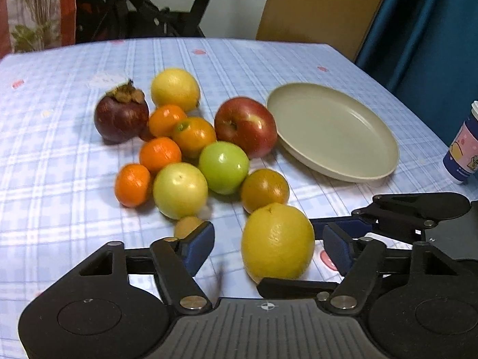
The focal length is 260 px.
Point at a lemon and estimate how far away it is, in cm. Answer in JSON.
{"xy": [277, 241], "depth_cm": 14.9}
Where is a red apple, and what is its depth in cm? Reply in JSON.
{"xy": [243, 122], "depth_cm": 24.9}
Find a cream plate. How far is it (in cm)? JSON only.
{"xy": [334, 135], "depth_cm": 35.7}
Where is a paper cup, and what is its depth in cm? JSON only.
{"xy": [467, 153], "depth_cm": 33.5}
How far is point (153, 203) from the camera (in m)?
0.214
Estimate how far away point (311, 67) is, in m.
0.528
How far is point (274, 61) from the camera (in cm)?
49.8
